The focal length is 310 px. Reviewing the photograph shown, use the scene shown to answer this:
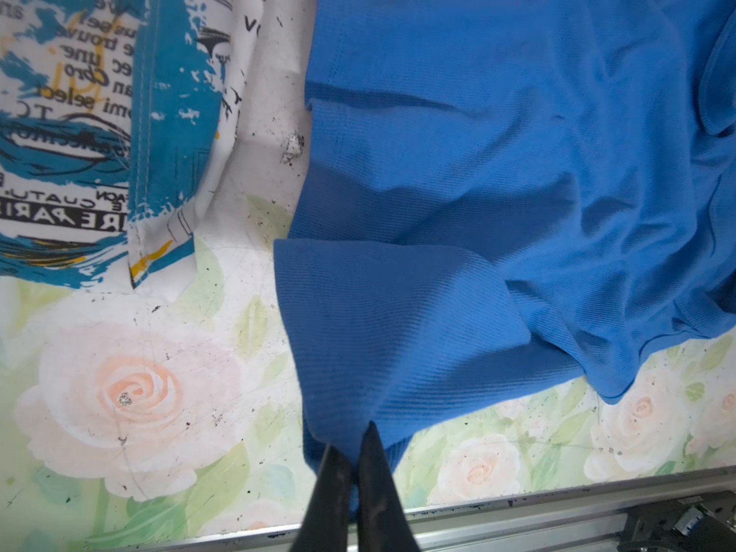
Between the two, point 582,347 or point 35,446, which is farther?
point 582,347

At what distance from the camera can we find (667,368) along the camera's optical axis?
1.106 ft

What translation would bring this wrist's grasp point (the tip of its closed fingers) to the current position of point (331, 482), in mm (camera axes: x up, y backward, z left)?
(5, 25, 3)

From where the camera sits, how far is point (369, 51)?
170 mm

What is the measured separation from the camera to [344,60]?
0.168m

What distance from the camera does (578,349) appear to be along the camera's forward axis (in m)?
0.255

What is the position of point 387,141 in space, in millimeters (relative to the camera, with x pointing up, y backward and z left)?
(73, -178, -11)

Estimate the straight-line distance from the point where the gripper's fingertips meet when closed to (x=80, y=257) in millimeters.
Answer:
129

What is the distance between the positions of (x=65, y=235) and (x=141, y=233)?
0.085 ft

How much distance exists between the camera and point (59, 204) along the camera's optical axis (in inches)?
4.47

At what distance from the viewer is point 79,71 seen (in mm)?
108

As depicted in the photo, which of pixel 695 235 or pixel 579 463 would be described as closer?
pixel 695 235

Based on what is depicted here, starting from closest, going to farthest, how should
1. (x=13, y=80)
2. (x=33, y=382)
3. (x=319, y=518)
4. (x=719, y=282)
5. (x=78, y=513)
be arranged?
(x=319, y=518)
(x=13, y=80)
(x=33, y=382)
(x=78, y=513)
(x=719, y=282)

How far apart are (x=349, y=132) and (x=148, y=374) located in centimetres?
17.5

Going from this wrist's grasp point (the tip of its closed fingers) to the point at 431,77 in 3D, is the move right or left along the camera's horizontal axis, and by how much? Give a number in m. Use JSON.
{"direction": "right", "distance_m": 0.042}

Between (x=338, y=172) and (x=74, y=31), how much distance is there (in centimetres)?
12.0

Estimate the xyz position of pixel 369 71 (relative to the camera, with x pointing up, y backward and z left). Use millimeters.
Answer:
(109, -173, 0)

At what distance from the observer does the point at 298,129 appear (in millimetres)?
174

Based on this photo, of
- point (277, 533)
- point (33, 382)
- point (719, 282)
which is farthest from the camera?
point (719, 282)

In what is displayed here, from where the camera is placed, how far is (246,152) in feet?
0.551

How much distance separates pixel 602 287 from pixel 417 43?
8.97 inches

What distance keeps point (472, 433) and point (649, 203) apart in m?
0.229

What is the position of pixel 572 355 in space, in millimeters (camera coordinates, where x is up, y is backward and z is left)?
(-59, -256, -163)

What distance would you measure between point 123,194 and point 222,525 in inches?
8.24

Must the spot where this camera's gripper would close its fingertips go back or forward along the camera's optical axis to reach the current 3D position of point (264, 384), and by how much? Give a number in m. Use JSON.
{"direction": "forward", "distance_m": 0.104}

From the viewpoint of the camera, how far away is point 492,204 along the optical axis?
0.687 feet

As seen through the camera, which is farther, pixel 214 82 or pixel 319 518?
pixel 214 82
